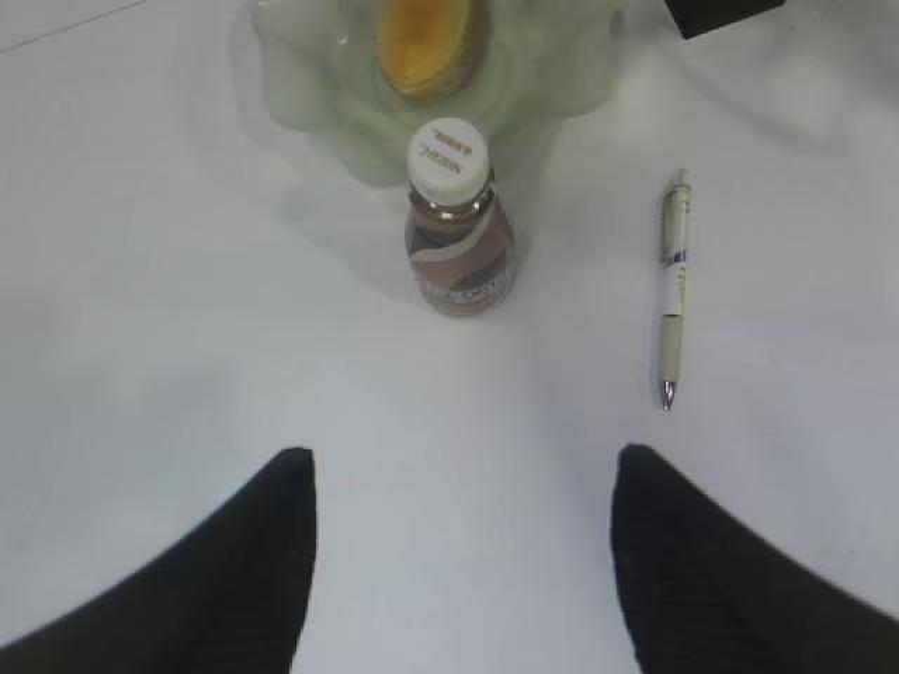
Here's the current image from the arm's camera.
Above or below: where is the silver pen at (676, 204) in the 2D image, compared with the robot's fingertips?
above
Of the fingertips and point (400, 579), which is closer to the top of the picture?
the fingertips
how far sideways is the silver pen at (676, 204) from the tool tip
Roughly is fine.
right by 133 mm
